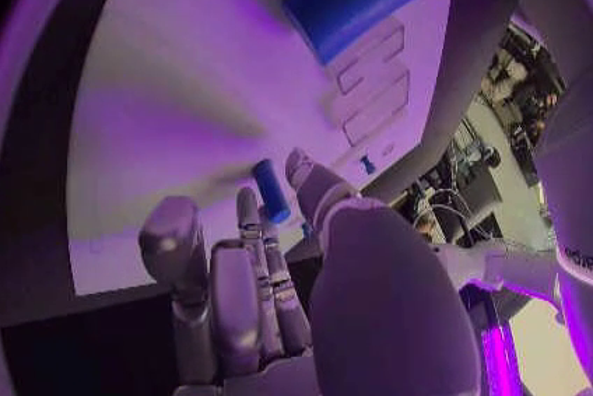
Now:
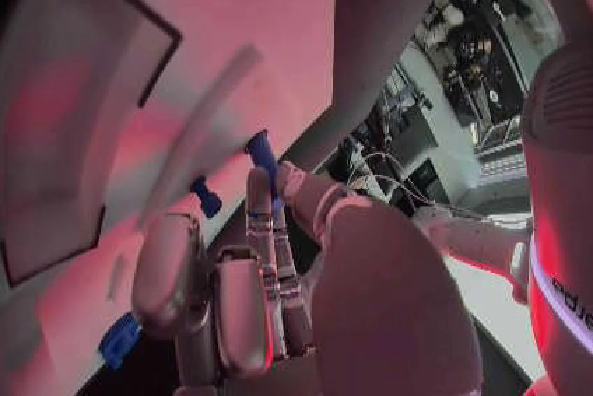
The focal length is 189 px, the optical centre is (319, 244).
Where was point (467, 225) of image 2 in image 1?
[518, 255]
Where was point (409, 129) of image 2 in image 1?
[475, 182]
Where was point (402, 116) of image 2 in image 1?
[468, 170]
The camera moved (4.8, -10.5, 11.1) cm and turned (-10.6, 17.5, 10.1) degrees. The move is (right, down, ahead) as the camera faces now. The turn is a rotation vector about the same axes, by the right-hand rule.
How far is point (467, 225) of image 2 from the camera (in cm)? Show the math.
Same point in image 1: (518, 255)
Lens distortion: too large to triangulate
Depth ≈ 38.2 cm
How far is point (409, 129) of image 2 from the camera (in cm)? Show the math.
Same point in image 1: (475, 182)
Lens distortion: too large to triangulate
Depth ≈ 136.1 cm
